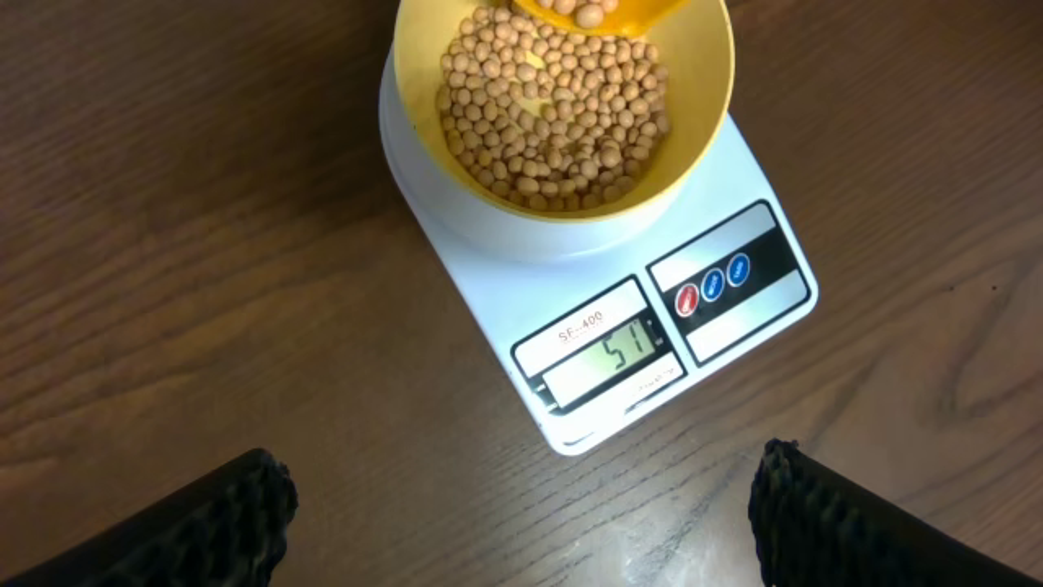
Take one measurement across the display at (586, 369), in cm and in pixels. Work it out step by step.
Real span ≈ 5.2 cm
Opposite edges: (550, 391), (646, 334)
Apparent span = √((646 - 550)² + (391 - 334)²) = 112 px
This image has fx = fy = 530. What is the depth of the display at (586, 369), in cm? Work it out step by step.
Depth = focal length · real span / apparent span = 530 · 5.2 / 112 = 24.6 cm
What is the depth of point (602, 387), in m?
0.246
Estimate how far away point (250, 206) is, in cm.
25.6
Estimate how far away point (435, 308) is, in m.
0.260
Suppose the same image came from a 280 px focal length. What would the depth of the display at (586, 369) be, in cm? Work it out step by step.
Depth = focal length · real span / apparent span = 280 · 5.2 / 112 = 13.0 cm
